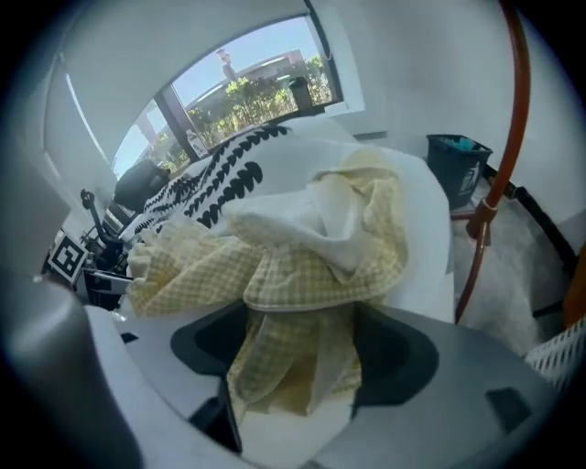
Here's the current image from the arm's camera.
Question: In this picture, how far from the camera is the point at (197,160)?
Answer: approx. 28.6 in

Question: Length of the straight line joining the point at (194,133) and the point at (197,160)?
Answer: approx. 7.1 in

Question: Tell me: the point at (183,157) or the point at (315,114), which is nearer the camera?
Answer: the point at (315,114)

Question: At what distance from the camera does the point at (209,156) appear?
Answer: approx. 27.7 in

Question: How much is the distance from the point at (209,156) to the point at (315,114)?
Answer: approx. 26.1 in

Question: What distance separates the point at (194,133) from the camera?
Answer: approx. 23.3 in

